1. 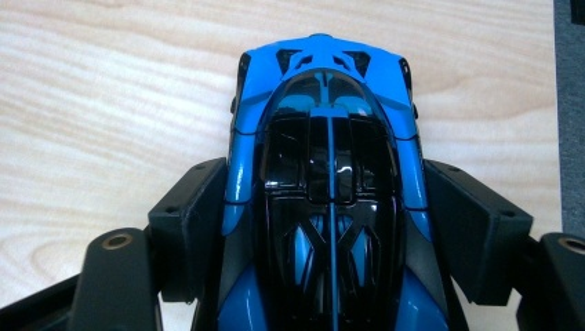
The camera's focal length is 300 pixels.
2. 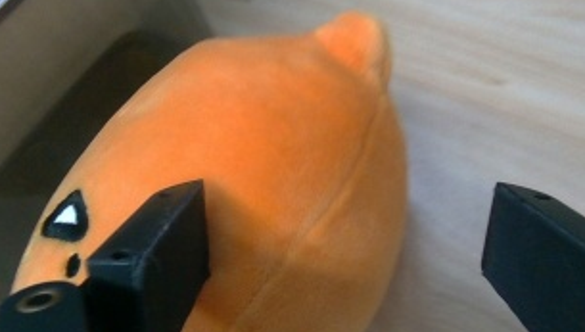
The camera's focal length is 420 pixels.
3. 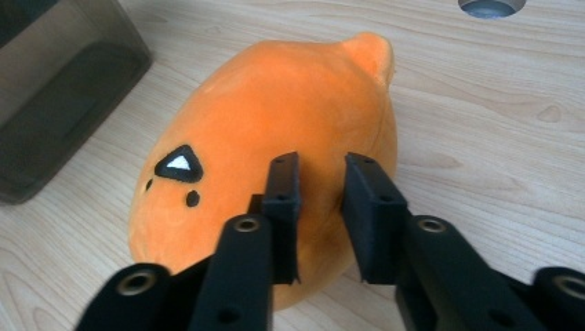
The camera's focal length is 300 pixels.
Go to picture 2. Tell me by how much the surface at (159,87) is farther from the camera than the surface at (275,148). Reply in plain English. Approximately 1.0 in.
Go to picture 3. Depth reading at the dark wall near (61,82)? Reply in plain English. It's roughly 13.2 in from the lens.
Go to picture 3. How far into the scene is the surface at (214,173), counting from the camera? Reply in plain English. Maybe 4.3 in.
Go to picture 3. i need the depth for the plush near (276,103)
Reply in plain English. I'd estimate 4.6 in.
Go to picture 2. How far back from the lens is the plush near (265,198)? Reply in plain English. That's 3.7 in.
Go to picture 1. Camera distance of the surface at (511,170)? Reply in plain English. Around 5.0 in.
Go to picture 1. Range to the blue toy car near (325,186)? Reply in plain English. Estimated at 3.2 in.
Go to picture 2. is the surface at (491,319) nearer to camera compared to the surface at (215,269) no
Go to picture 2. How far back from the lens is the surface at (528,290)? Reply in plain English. I'd say 3.3 in.
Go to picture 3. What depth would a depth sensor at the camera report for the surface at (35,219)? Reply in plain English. The camera is 9.8 in from the surface at (35,219).
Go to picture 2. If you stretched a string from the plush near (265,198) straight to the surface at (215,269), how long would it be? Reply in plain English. approx 0.8 in
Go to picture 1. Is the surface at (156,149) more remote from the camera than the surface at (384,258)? yes
